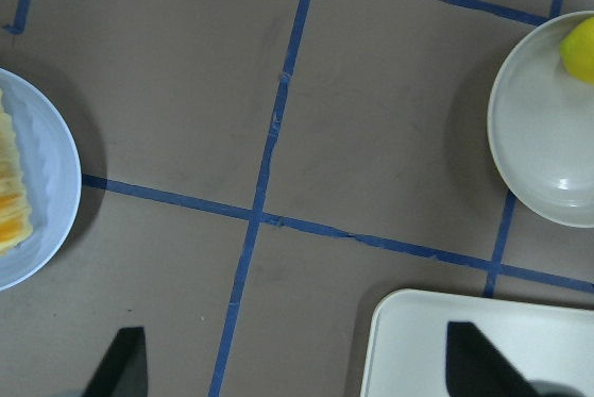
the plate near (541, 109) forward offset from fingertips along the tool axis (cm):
32.1
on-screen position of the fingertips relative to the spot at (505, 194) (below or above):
below
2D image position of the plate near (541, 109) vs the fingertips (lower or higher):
higher
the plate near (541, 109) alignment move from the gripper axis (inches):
10.2 to the right; 2.7 up
